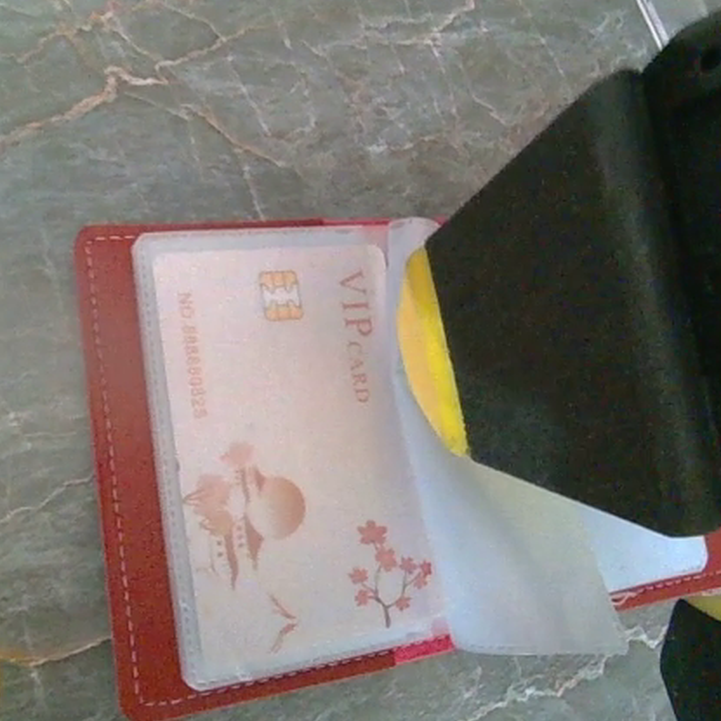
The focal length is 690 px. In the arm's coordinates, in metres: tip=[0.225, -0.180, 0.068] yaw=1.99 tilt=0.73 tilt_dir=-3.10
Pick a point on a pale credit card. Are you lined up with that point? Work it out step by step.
Pale credit card: at (294, 523)
Going straight down, the gripper lands at: (258, 603)
Offset right in the image ≈ 0.007 m
Offset up in the image ≈ 0.016 m
Image right, in the arm's axes = (cos(yaw), sin(yaw)) = (cos(1.99), sin(1.99)) = (-0.407, 0.913)
Image up, in the arm's axes = (-sin(yaw), cos(yaw)) = (-0.913, -0.407)
Move = offset right × image right + offset up × image up = 0.007 × (-0.407, 0.913) + 0.016 × (-0.913, -0.407) = (-0.017, 0.000) m
Target = tip + move = (0.225, -0.180) + (-0.017, 0.000) = (0.208, -0.180) m
Length of the move = √((-0.017)² + 0.000²) = 0.017 m
Lined up (within 0.02 m)? 0.017 < 0.02, so yes
